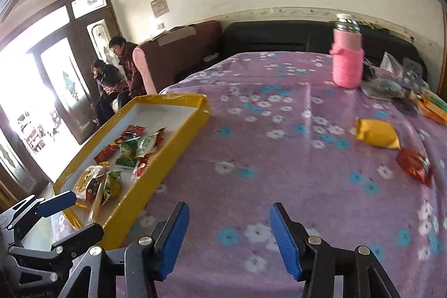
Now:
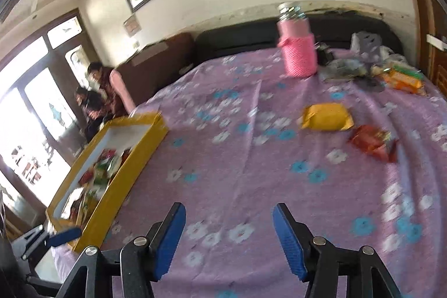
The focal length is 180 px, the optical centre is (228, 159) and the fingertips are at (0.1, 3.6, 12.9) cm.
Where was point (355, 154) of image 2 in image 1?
[398, 173]
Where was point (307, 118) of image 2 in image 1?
[360, 131]
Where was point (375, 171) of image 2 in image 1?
[413, 190]
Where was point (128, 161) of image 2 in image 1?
[170, 144]
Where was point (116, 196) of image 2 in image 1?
[150, 182]
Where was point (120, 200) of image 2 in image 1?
[153, 188]
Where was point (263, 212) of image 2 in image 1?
[328, 219]
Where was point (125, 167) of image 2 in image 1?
[166, 150]
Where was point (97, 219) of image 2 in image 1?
[126, 208]
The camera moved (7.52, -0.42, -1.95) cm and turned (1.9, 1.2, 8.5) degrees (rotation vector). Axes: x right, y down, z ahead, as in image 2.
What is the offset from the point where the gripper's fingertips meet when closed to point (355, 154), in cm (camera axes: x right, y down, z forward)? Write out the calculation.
Match in image 1: (398, 173)
Lens distortion: too large to triangulate
Depth ≈ 19.4 cm
Right of the camera ≈ 16.7 cm
Down from the camera ≈ -0.7 cm
Offset = (right, down, depth) - fingertips = (16.7, -0.7, 19.4) - (0.1, 3.6, 12.9) = (16.6, -4.3, 6.5) cm
Between the fingers? no
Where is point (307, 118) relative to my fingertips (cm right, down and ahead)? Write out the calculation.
Match in image 1: (360, 131)
Lens distortion: too large to triangulate
Depth ≈ 24.9 cm
Right of the camera ≈ 11.9 cm
Down from the camera ≈ -6.1 cm
Offset = (right, down, depth) - fingertips = (11.9, -6.1, 24.9) - (0.1, 3.6, 12.9) = (11.8, -9.7, 12.0) cm
Between the fingers? no
